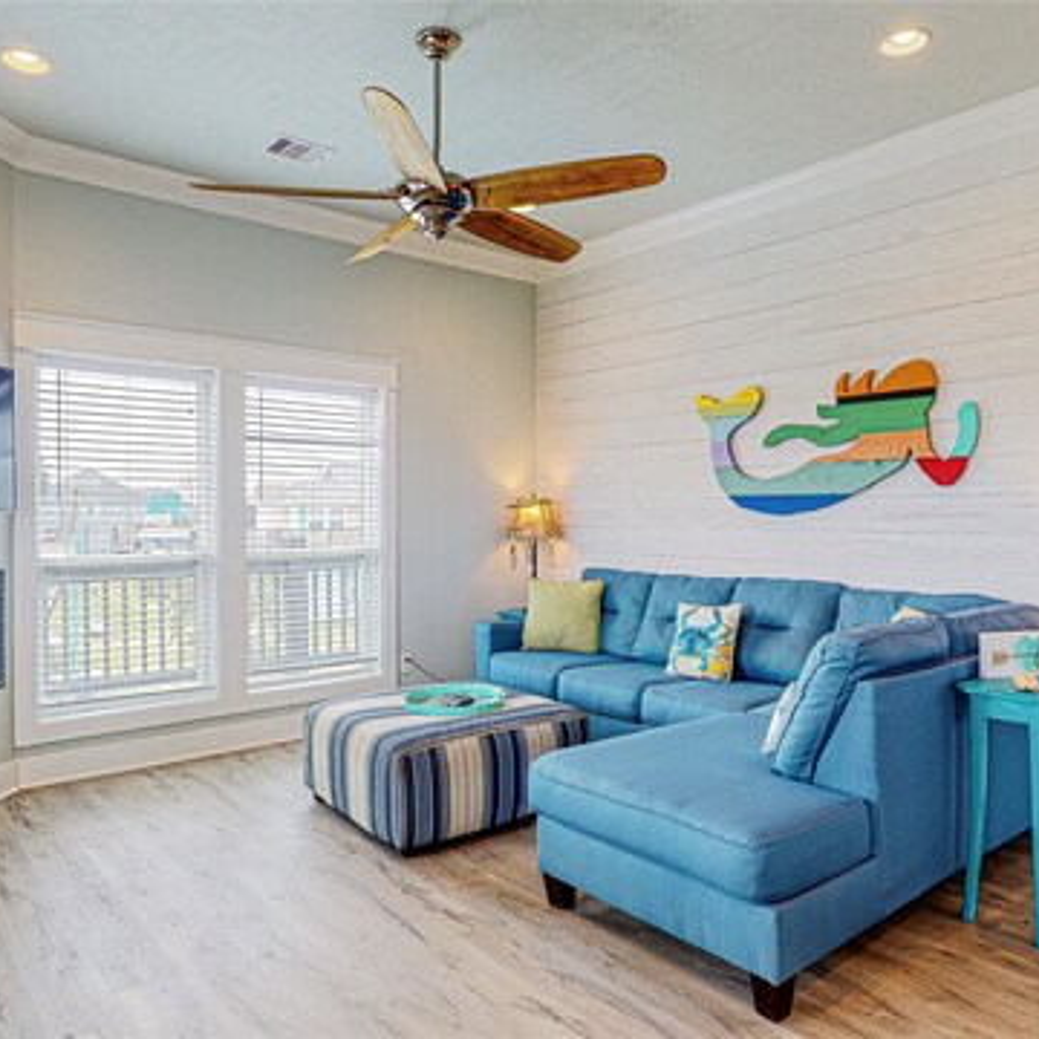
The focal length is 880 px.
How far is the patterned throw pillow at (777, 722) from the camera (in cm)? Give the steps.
Endpoints: (796, 681), (765, 755)
Actual span ≈ 24.9 cm
Span in pixels = √((796 − 765)² + (755 − 681)²) = 80 px
Distance from the camera = focal length × actual span / span in pixels = 880 × 24.9 / 80 = 273.9 cm
